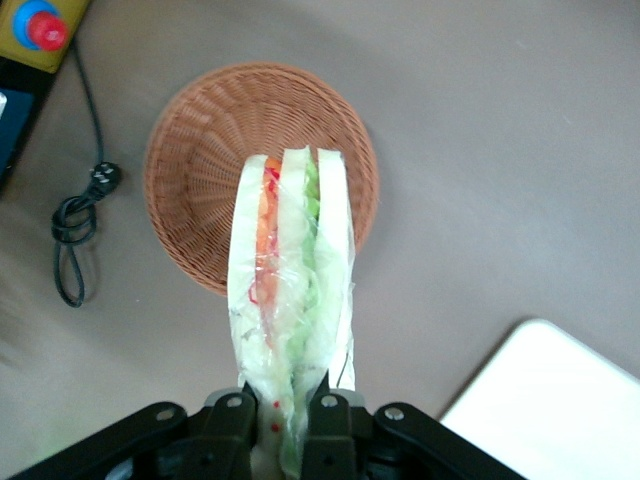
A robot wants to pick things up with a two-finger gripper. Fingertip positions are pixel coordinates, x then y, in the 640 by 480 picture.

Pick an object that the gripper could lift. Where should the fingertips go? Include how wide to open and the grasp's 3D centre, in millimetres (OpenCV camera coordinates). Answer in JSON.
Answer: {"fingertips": [[66, 190], [83, 250]], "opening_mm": 88, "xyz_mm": [-359, -35, 558]}

